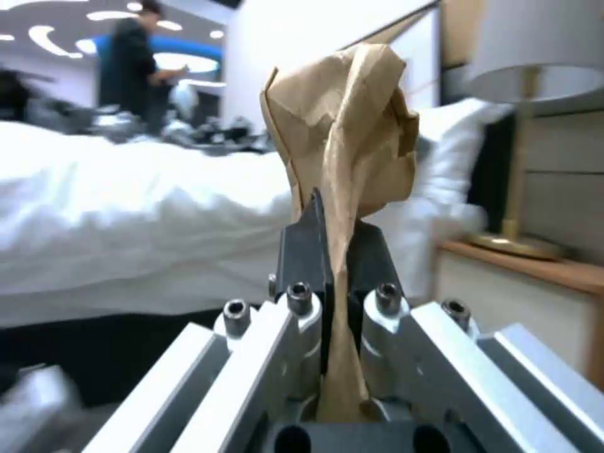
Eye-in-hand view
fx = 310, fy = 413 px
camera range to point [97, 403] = 22.3 in
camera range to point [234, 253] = 23.5 in
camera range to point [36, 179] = 16.4 in
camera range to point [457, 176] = 36.8 in
